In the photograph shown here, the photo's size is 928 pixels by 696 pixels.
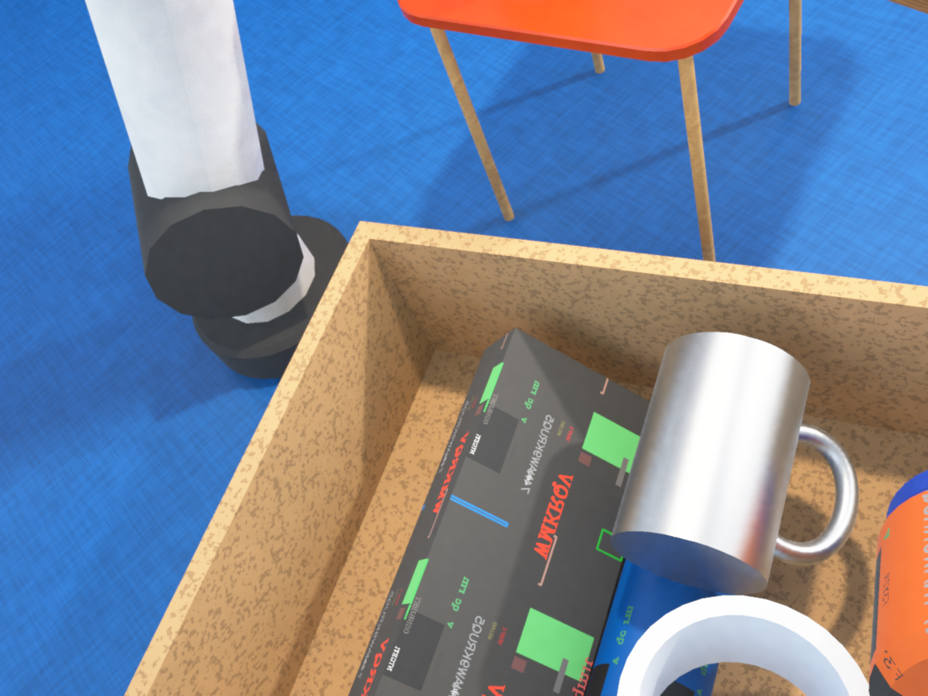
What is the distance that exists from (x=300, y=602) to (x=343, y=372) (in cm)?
12.6

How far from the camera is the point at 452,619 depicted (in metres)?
0.422

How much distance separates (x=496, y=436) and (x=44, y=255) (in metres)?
0.497

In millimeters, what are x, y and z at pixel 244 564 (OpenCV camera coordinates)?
(-106, 105, 452)

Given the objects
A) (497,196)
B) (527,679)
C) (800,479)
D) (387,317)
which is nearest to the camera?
(527,679)

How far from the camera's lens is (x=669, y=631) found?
361 millimetres

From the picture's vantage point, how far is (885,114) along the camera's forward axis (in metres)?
0.602

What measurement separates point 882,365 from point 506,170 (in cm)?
31.7

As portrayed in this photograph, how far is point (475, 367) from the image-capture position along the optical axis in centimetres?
58.6

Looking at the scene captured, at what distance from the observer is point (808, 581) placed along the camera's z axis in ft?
1.515

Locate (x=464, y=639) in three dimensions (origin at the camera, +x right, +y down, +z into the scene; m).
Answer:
(0.000, 0.132, 0.422)

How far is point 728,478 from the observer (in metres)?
0.375

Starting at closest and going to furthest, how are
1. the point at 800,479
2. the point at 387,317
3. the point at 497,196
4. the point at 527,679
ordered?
1. the point at 527,679
2. the point at 800,479
3. the point at 387,317
4. the point at 497,196

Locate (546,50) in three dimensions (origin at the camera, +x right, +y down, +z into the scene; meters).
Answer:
(0.064, -0.233, 0.729)

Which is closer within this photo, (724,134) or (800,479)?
(800,479)

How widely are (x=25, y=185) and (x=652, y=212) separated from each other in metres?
0.563

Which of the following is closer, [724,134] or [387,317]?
[387,317]

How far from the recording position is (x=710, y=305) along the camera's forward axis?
44.9 centimetres

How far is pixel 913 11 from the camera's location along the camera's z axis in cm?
64.2

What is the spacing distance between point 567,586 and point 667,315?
0.470 feet

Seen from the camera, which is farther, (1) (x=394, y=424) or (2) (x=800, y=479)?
(1) (x=394, y=424)

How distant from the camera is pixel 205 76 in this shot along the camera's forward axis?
468 mm

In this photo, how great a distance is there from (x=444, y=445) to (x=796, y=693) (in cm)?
23.4
